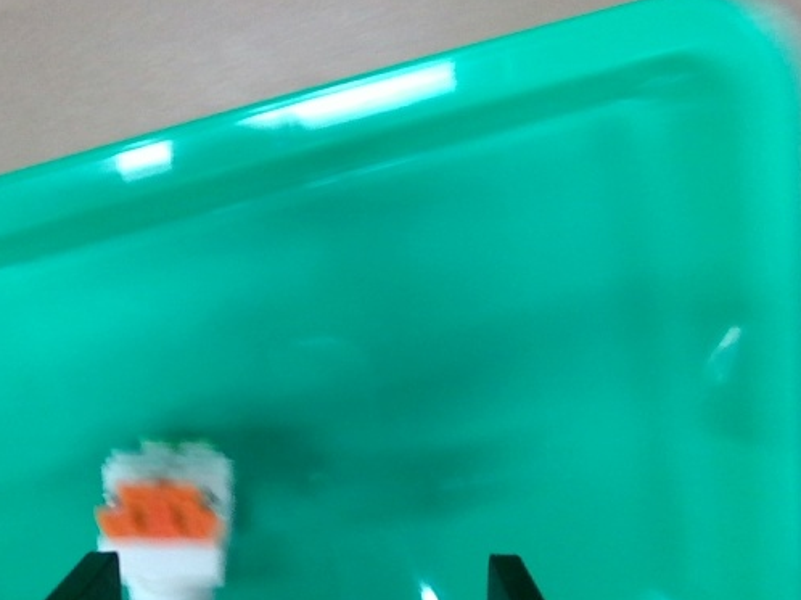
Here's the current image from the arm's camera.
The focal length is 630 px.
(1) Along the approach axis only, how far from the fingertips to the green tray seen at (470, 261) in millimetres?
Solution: 46 millimetres
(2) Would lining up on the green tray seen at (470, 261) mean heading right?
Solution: Yes
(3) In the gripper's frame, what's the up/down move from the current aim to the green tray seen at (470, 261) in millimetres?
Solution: Up by 81 millimetres
